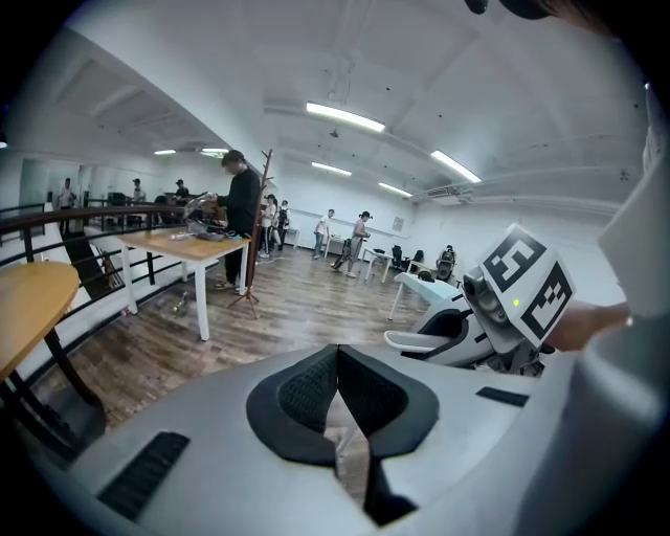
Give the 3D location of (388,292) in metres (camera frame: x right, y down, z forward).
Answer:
(1.254, 0.616, 3.626)

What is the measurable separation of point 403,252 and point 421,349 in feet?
22.29

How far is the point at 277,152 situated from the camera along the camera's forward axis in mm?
4341

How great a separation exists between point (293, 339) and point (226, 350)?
2.015 feet

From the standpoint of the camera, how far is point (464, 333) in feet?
0.42

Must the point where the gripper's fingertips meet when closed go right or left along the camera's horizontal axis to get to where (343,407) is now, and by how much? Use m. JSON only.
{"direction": "right", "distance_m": 0.048}

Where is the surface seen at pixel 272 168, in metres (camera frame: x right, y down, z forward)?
(-1.993, -3.121, 4.358)

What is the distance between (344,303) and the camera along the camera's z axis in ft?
8.36

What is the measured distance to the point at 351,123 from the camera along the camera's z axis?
9.029 ft

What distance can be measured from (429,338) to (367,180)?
20.869 ft

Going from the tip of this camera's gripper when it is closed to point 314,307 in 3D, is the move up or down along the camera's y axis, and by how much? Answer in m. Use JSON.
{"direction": "down", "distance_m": 0.516}

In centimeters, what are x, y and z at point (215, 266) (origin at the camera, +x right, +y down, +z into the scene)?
(-222.1, -0.3, 251.8)

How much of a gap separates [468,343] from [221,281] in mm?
2727

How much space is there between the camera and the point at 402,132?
8.977ft

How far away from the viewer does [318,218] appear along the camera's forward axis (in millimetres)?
5751

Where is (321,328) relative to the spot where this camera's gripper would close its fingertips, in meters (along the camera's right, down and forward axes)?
(-0.168, 0.652, 1.634)

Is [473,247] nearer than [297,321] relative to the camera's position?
No

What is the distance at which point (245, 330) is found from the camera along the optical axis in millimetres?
1360

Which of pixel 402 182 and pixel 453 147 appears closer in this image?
pixel 453 147

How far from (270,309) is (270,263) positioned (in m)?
1.97

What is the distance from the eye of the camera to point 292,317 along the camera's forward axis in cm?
179.3

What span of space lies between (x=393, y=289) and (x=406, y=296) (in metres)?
0.41

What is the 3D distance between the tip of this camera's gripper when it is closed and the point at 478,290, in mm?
143

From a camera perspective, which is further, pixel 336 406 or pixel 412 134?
pixel 412 134

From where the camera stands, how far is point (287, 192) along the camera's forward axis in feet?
18.00

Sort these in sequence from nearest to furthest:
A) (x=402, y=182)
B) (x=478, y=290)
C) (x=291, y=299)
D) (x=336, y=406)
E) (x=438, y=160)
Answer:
(x=478, y=290) < (x=336, y=406) < (x=291, y=299) < (x=438, y=160) < (x=402, y=182)

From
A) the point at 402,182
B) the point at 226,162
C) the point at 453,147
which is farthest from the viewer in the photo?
the point at 402,182
